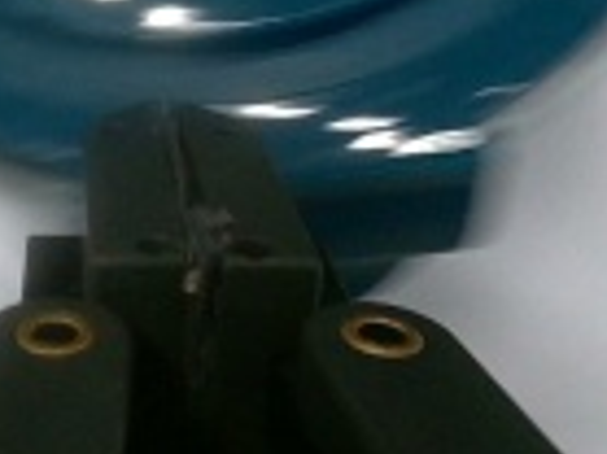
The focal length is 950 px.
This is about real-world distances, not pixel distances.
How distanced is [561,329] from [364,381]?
11.9cm

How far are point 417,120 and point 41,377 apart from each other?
2.01 inches

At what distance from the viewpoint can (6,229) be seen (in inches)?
7.23

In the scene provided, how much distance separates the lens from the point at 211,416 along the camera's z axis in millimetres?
80

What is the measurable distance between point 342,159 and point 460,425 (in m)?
0.04

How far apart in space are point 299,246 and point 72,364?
0.069ft

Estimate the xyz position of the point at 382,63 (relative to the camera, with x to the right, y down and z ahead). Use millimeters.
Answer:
(8, -17, 104)

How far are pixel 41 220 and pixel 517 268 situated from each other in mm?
90

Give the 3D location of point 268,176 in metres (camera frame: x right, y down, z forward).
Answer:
(-0.003, -0.005, 0.088)

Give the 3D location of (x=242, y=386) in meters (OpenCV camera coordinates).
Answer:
(-0.005, 0.013, 0.080)

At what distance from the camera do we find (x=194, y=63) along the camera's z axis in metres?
0.10

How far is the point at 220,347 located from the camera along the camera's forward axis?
3.09 inches

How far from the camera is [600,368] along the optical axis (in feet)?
0.59

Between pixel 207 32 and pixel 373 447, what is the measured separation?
0.06 m

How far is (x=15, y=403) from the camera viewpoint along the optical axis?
0.06 meters

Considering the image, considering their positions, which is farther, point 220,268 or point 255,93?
point 255,93

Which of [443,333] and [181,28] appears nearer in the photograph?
[443,333]

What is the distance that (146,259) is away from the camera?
0.08 meters

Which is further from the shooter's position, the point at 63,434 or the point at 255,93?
the point at 255,93

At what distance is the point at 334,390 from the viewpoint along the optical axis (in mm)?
70

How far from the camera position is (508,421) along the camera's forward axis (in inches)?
2.72
